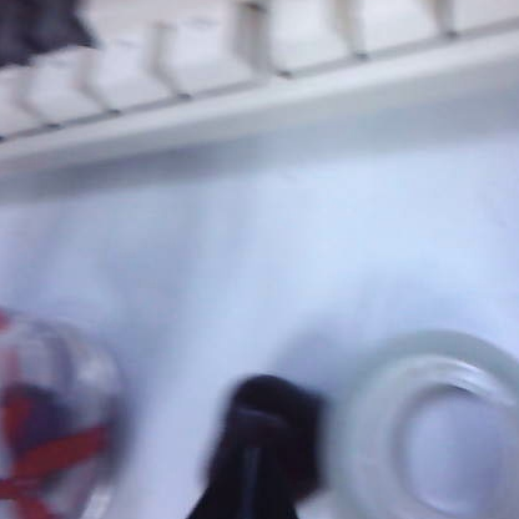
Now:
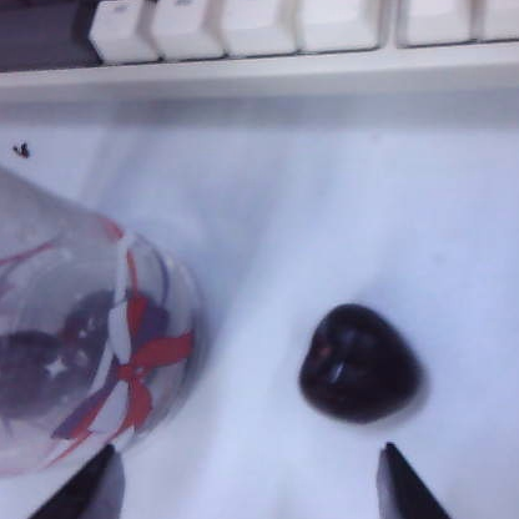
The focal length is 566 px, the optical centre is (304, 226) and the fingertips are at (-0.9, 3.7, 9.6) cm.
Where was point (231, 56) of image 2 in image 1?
[121, 112]
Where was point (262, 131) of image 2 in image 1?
[175, 186]
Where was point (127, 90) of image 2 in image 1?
[25, 163]
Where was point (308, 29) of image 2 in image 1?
[183, 72]
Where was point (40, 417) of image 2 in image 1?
out of view
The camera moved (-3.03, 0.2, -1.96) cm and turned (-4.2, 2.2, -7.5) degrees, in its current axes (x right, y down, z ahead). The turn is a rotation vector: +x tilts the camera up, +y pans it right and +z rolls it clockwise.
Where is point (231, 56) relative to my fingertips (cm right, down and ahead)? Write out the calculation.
In image 1: (121, 112)
Lens distortion: small
With the camera's turn undone = (121, 112) rotated by (4.2, -2.2, 7.5) degrees = (113, 41)
Shift in x = 113 - 231 = -118 px
Pixels from centre = 113 - 304 = -191 px
Depth = (focal length × move right - pixels from centre × move ahead) / shift = (566 × (-3.03) - (-191) × (-1.96)) / (-118) = (-1714.98 - 374.36) / (-118) = -2089.34 / (-118) = 17.7 cm
Right of the camera = (x - centre x) × depth / focal length = (231 - 304) × 17.7 / 566 = -2.3 cm
Down from the camera = (y - centre y) × depth / focal length = (56 - 226) × 17.7 / 566 = -5.3 cm
Offset = (right, down, depth) - fingertips = (-2.3, -5.3, 17.7) - (-0.9, 3.7, 9.6) = (-1.4, -9.0, 8.1) cm
Between the fingers? no
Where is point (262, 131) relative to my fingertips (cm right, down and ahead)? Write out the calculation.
In image 1: (175, 186)
Lens distortion: small
With the camera's turn undone = (175, 186) rotated by (4.2, -2.2, 7.5) degrees = (160, 125)
Shift in x = 160 - 262 = -102 px
Pixels from centre = 160 - 304 = -144 px
Depth = (focal length × move right - pixels from centre × move ahead) / shift = (566 × (-3.03) - (-144) × (-1.96)) / (-102) = (-1714.98 - 282.24) / (-102) = -1997.22 / (-102) = 19.6 cm
Right of the camera = (x - centre x) × depth / focal length = (262 - 304) × 19.6 / 566 = -1.5 cm
Down from the camera = (y - centre y) × depth / focal length = (131 - 226) × 19.6 / 566 = -3.3 cm
Offset = (right, down, depth) - fingertips = (-1.5, -3.3, 19.6) - (-0.9, 3.7, 9.6) = (-0.6, -7.0, 10.0) cm
Between the fingers? no
